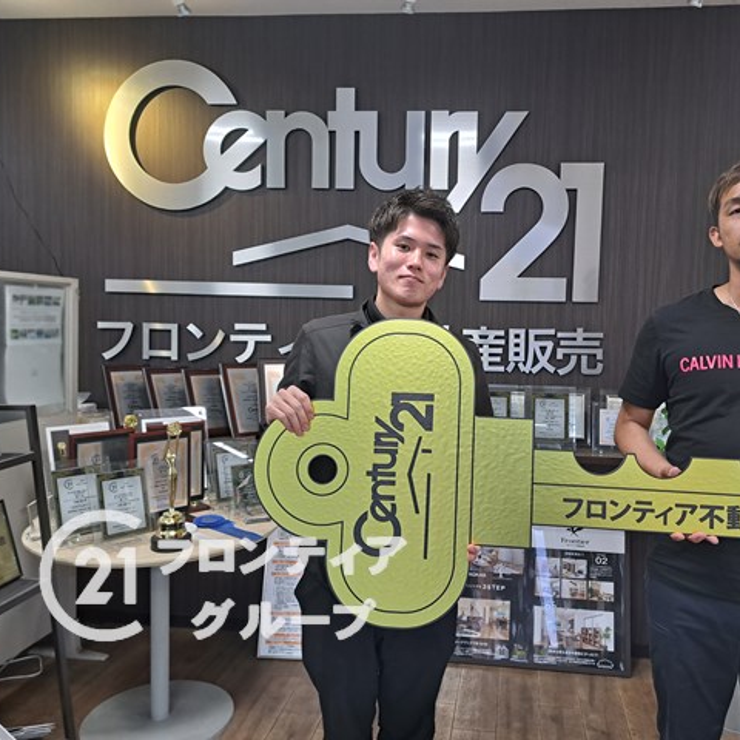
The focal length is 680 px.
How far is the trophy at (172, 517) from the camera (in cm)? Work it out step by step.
Edge pixels: (172, 423), (171, 551)
Real span ~ 39.9 cm
Span in pixels = sqrt((172 - 171)**2 + (551 - 423)**2) = 128 px
Distance from the camera = focal length * real span / span in pixels = 680 * 39.9 / 128 = 212.0 cm
